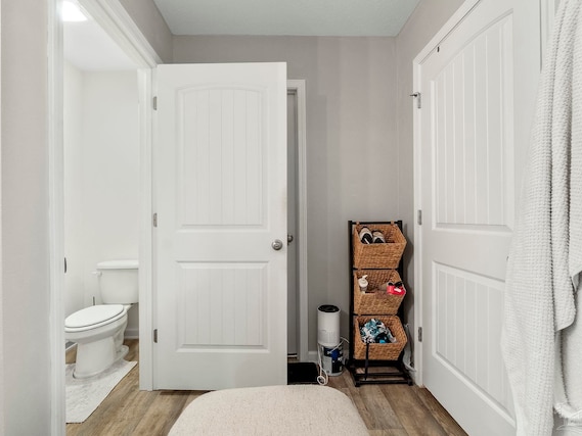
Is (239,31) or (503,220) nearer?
(503,220)

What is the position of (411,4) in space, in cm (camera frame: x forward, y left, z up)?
(207, -77, 136)

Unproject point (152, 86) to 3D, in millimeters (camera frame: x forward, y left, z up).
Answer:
(2027, 879, 839)

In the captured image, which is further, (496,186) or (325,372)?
(325,372)

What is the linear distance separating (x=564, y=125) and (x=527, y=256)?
1.20 feet

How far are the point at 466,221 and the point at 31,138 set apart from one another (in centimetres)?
181

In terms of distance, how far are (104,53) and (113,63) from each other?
0.18 m

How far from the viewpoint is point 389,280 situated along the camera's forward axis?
2208 millimetres

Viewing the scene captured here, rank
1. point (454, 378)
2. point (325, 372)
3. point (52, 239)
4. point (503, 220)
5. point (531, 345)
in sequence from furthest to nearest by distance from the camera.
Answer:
1. point (325, 372)
2. point (454, 378)
3. point (503, 220)
4. point (52, 239)
5. point (531, 345)

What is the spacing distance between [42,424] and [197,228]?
45.6 inches

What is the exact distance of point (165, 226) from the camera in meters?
2.00

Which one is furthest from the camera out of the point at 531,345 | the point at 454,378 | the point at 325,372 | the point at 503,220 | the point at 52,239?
the point at 325,372

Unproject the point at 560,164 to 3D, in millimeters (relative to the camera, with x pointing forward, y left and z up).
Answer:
(874, -717, 142)

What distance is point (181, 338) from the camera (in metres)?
2.01

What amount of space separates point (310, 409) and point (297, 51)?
91.5 inches

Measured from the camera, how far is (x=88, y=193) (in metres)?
2.86

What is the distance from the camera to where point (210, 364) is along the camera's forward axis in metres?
2.00

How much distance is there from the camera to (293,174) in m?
2.46

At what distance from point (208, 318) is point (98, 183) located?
69.4 inches

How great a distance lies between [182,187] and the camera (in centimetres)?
200

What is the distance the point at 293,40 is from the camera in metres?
2.39

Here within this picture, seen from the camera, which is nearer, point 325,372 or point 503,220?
point 503,220

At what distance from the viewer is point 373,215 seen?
2450 mm
